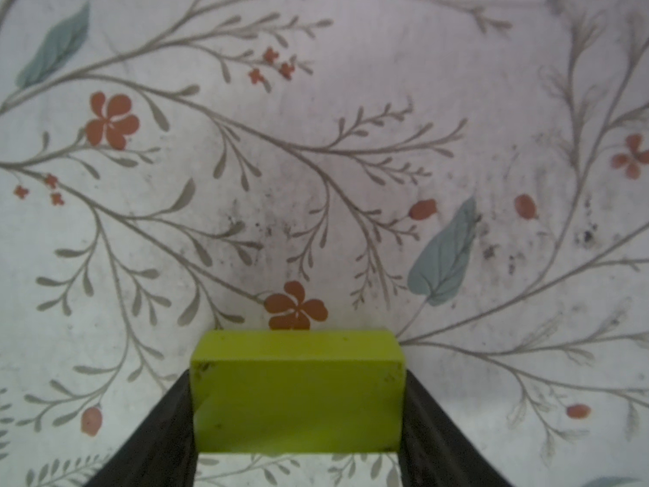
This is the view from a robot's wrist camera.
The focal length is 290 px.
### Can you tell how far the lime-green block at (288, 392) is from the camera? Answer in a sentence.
The camera is separated from the lime-green block at (288, 392) by 3.2 inches.

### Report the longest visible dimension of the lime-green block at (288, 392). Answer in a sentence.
A ruler laid along the lime-green block at (288, 392) would read about 2.3 inches.

